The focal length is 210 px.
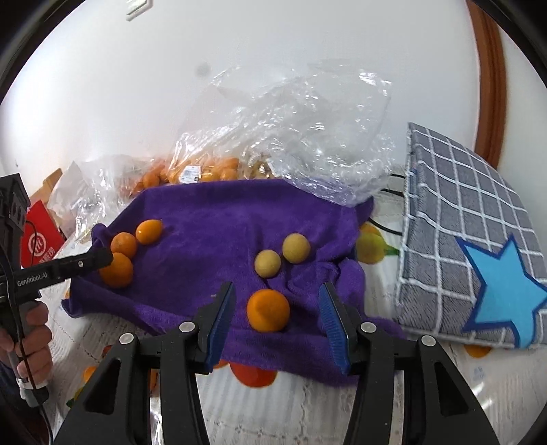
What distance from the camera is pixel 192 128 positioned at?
37.1 centimetres

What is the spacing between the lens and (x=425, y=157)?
0.23m

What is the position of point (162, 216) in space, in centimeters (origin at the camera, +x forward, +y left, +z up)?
(30.1, 18.4, 2.7)

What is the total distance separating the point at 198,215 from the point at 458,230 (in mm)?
345

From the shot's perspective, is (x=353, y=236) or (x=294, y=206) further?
(x=294, y=206)

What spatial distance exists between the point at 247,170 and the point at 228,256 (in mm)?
170

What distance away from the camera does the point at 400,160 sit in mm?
391

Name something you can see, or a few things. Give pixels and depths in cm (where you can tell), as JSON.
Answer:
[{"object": "blue star", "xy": [504, 291]}, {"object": "small orange", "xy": [268, 309], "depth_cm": 14.3}, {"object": "red box", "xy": [39, 236]}]

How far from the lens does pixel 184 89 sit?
35.9cm

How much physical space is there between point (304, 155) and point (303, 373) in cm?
26.1

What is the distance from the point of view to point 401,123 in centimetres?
34.4

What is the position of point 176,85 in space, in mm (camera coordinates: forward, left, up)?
(352, 232, 338)

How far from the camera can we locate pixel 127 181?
0.35m

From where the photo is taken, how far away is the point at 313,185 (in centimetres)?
24.9

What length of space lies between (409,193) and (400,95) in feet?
0.84

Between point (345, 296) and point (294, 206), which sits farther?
point (294, 206)

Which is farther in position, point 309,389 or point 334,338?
point 309,389

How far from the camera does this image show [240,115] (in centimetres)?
34.9
